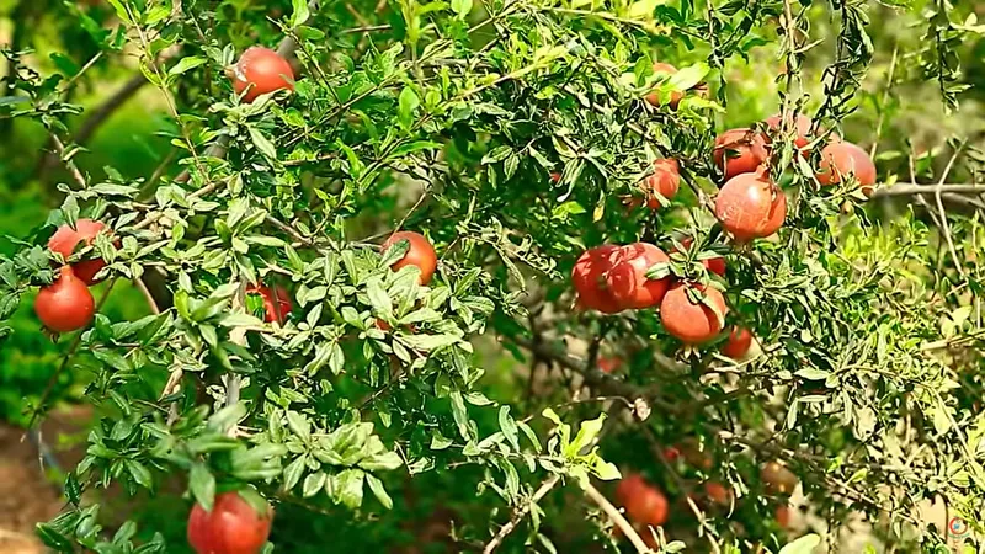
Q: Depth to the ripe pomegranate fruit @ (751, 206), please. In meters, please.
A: I'd say 1.94 m.
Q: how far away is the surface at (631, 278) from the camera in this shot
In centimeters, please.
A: About 202 cm from the camera.
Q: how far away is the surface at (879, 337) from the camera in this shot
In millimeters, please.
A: Close to 2052 mm.
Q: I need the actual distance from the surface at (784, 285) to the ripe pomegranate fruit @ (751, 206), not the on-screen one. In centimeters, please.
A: Around 12 cm.
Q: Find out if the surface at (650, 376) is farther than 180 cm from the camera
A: Yes
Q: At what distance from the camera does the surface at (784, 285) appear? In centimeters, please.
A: Maybe 200 cm.
